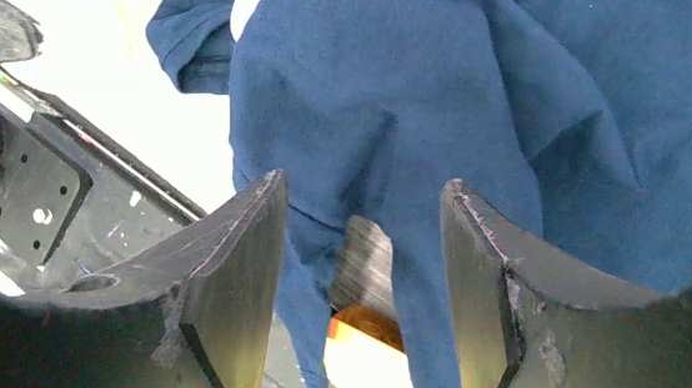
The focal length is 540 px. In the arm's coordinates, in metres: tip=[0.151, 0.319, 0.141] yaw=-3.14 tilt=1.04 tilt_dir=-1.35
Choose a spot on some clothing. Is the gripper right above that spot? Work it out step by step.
Clothing: at (572, 23)
Going straight down, the gripper lands at: (419, 193)
Gap right in the image ≈ 0.059 m
Gap up in the image ≈ 0.081 m
Image right, in the arm's axes = (cos(yaw), sin(yaw)) = (cos(-3.14), sin(-3.14)) = (-1.000, -0.002)
Image up, in the arm's axes = (-sin(yaw), cos(yaw)) = (0.002, -1.000)
Move = gap right × image right + gap up × image up = 0.059 × (-1.000, -0.002) + 0.081 × (0.002, -1.000) = (-0.059, -0.081) m
Target = tip + move = (0.151, 0.319) + (-0.059, -0.081) = (0.092, 0.238) m
Length of the move = √((-0.059)² + (-0.081)²) = 0.100 m
Lined up (within 0.02 m)? 0.100 ≥ 0.02, so no
